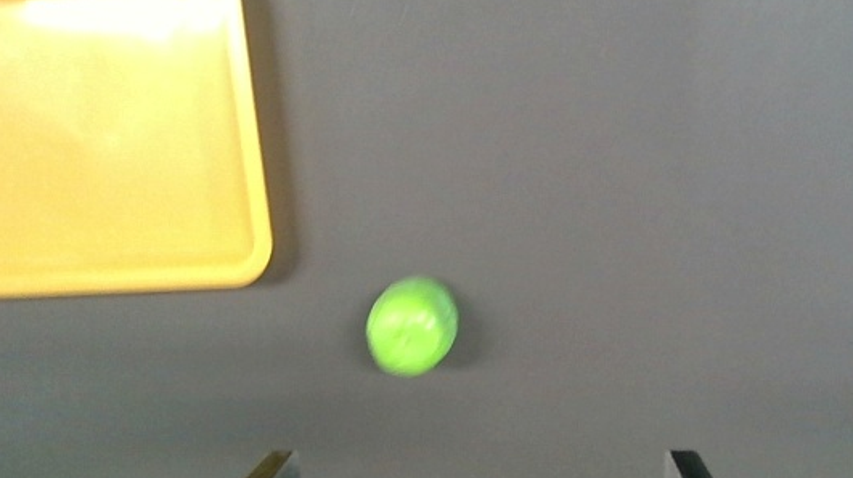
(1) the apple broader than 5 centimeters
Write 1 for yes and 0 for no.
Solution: 1
